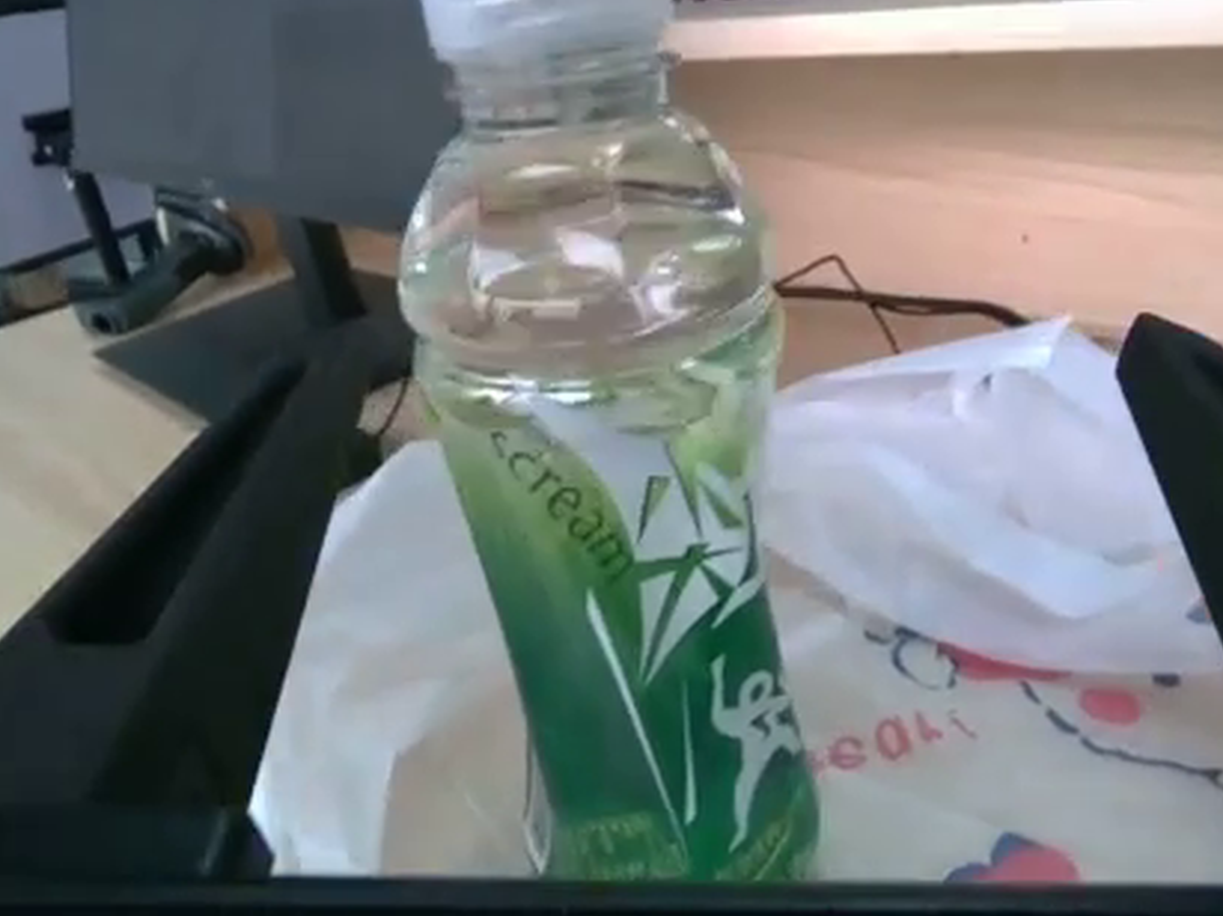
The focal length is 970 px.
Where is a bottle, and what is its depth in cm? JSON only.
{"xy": [584, 289], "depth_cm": 15.7}
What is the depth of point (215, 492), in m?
0.093
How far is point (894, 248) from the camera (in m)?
0.578
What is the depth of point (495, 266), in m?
0.159
